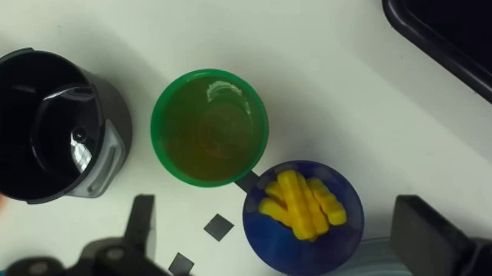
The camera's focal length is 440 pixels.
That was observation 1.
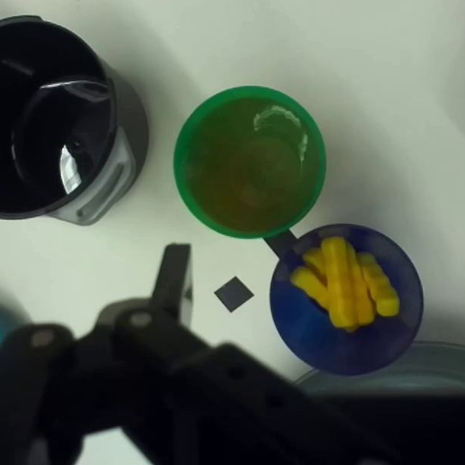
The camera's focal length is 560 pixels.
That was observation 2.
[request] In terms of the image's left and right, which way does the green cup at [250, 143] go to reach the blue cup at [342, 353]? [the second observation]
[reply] Right
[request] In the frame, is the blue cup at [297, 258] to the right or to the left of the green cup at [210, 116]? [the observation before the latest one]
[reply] Right
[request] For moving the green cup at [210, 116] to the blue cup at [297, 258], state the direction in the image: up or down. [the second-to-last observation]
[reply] Down
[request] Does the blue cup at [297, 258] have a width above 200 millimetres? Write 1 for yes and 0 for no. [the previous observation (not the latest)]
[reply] 0
